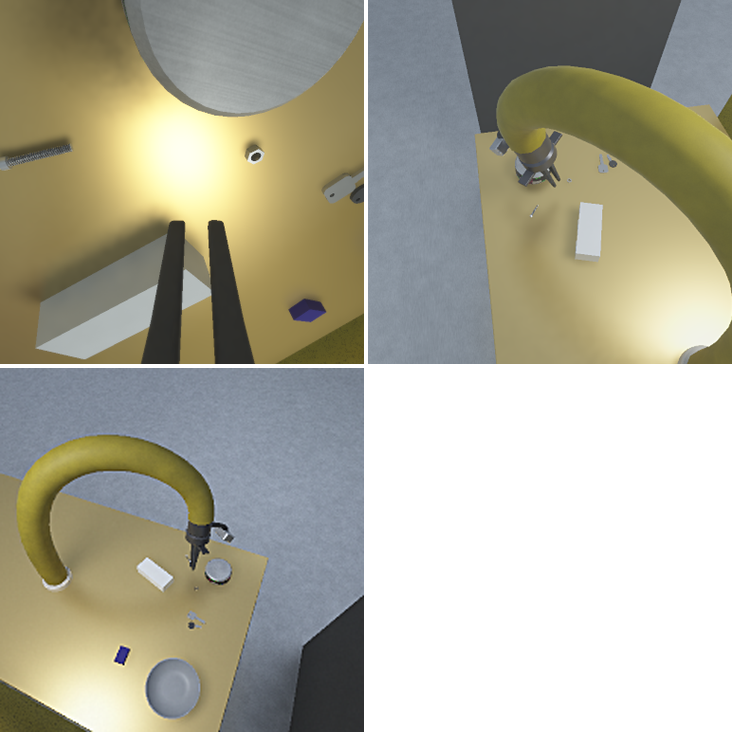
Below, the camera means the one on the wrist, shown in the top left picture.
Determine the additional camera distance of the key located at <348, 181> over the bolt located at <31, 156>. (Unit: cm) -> approx. 7.0 cm
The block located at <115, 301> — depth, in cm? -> approx. 19.8 cm
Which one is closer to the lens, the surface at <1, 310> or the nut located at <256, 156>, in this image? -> the nut located at <256, 156>
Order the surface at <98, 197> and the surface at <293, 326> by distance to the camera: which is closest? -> the surface at <98, 197>
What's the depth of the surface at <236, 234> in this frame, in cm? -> approx. 23.2 cm
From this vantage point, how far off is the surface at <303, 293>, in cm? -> approx. 34.7 cm
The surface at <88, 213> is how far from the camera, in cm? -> approx. 18.1 cm
